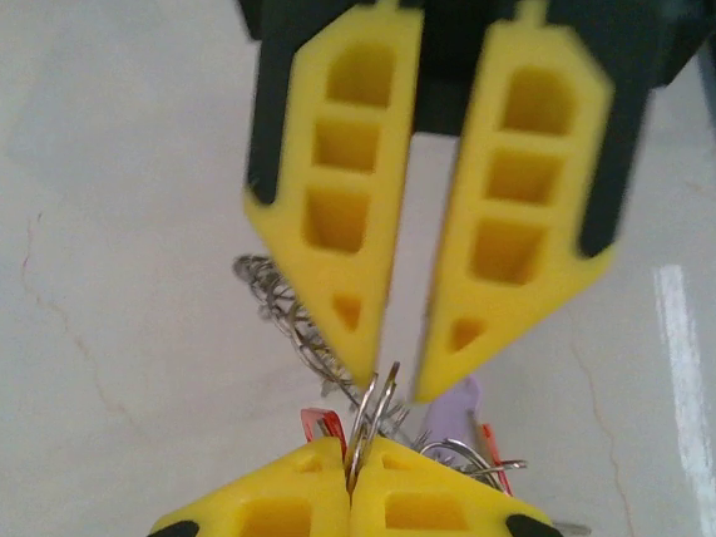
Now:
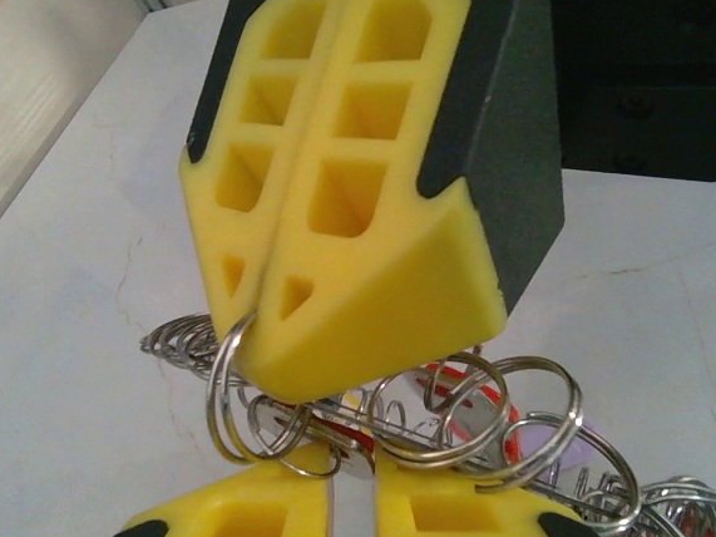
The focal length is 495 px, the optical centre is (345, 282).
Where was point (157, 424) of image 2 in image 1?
[85, 400]
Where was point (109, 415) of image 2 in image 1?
[33, 397]
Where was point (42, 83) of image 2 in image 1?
out of view
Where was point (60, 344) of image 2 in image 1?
out of view
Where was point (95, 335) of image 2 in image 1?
[5, 317]
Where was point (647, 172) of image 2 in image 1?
moved
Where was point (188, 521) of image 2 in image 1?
on the gripper
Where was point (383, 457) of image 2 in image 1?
on the gripper
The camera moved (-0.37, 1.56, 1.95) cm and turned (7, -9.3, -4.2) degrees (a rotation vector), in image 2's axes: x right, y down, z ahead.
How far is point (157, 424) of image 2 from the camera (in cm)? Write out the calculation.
Same point in image 1: (85, 400)
Lens distortion: small
Without the rotation = (85, 400) rotated by (-7, 9.3, 4.2) degrees = (164, 439)
Parallax in y = 439 − 424 = 15 px
Pixels from centre = 439 − 282 = 157 px
Depth = (focal length × move down − pixels from centre × move ahead) / parallax = (495 × 1.56 − 157 × 1.95) / 15 = (772.2 − 306.15) / 15 = 466.05 / 15 = 31.1 cm
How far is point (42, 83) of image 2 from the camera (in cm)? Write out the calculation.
Same point in image 1: out of view, so can't triangulate
Depth ≈ 60.0 cm
